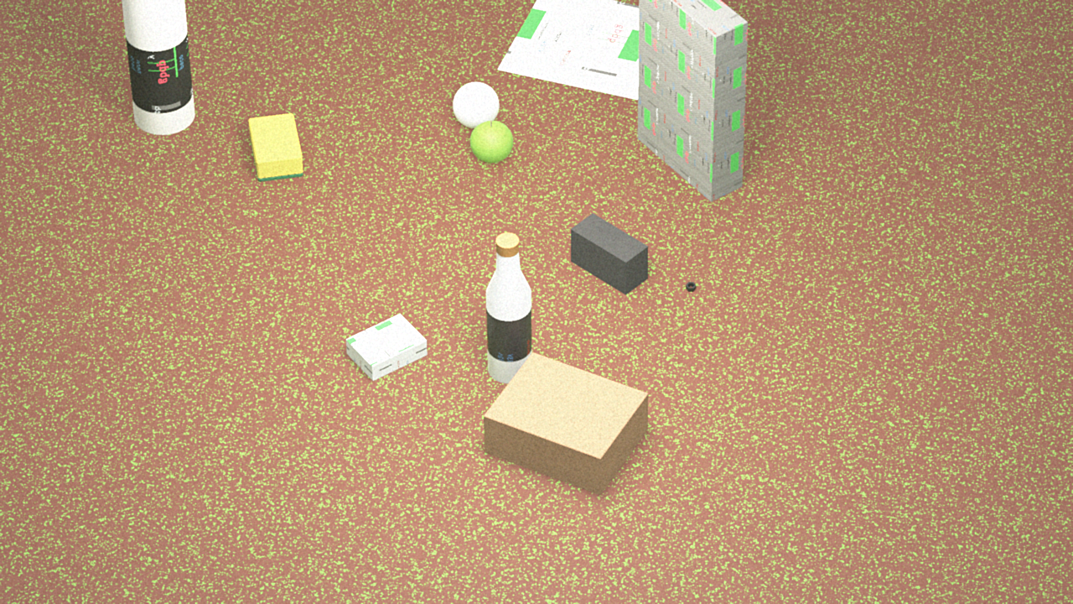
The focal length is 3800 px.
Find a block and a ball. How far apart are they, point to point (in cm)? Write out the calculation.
Block: at (609, 253), depth ≈ 521.6 cm
Ball: at (475, 104), depth ≈ 546.0 cm
Difference in the image plane ≈ 28.7 cm
Depth difference = 546.0 - 521.6 = 24.4 cm
Straight-line distance = √(difference in the image plane² + depth difference²) = √(28.7² + 24.4²) = 37.7 cm
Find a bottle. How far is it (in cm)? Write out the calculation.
Position in the image: (508, 313)
Edges: (486, 308), (530, 307)
Size in pixels = √((530 - 486)² + (308 - 307)²) = 44 px
Actual size ≈ 5.9 cm
Depth = focal length × actual size / size in pixels = 3800 × 5.9 / 44 = 509.5 cm
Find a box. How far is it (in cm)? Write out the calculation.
Position in the image: (386, 347)
Edges: (355, 362), (418, 332)
Size in pixels = √((418 - 355)² + (362 - 332)²) = 70 px
Actual size ≈ 9.5 cm
Depth = focal length × actual size / size in pixels = 3800 × 9.5 / 70 = 515.7 cm
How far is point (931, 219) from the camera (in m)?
5.351
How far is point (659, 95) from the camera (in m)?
5.379
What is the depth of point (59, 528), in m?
4.922
